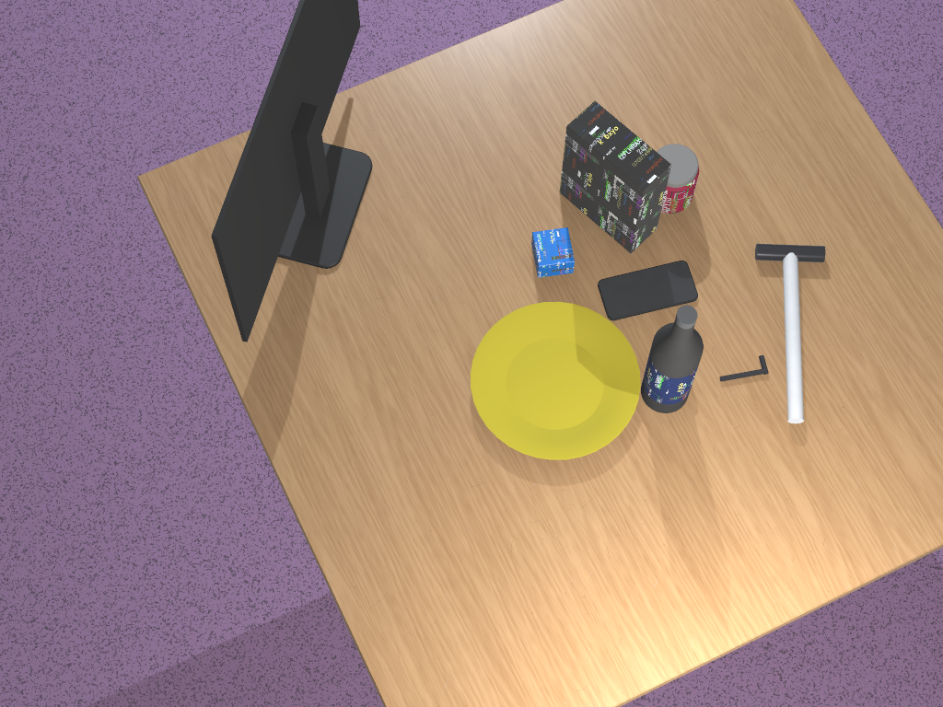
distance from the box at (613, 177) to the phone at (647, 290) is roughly 0.7 ft
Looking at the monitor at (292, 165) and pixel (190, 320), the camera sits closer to the monitor at (292, 165).
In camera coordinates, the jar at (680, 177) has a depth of 9.3 ft.
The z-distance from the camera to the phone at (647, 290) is 9.4 ft.
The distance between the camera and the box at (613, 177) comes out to 8.9 ft.
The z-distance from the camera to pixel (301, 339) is 9.3 ft.
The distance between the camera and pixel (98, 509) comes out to 11.4 ft.
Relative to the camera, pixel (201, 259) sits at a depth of 9.4 ft.
